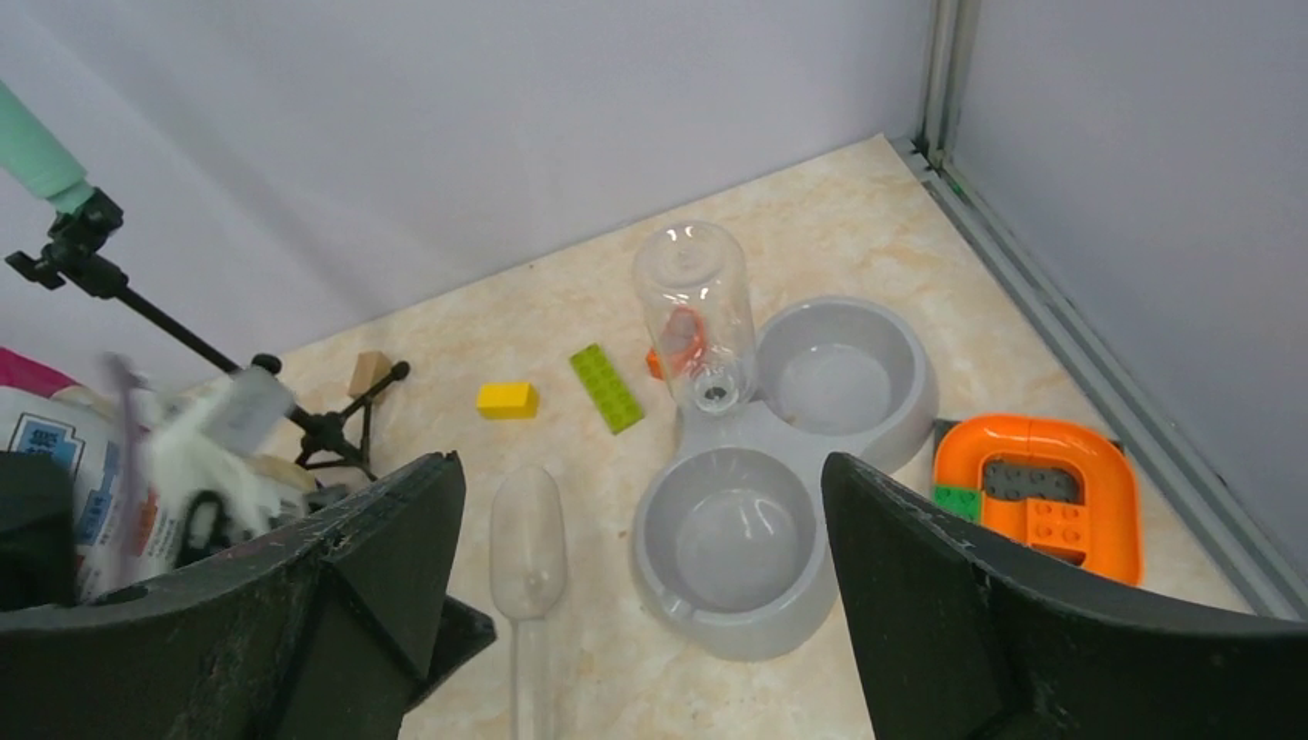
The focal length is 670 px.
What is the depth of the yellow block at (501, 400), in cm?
62.7
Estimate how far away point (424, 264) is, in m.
0.710
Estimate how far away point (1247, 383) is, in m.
0.449
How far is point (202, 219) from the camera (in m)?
0.606
